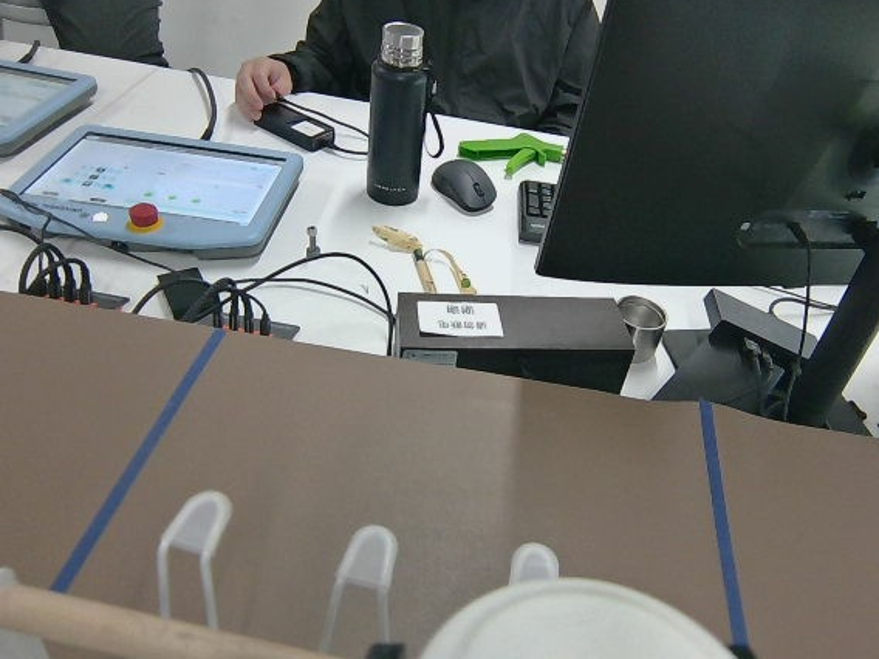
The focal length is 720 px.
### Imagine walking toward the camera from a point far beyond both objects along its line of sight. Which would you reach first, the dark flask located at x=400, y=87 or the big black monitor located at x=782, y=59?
the dark flask

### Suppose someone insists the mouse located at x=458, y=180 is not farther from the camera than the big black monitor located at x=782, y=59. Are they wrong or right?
wrong

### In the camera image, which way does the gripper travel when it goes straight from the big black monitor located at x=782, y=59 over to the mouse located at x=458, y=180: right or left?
left

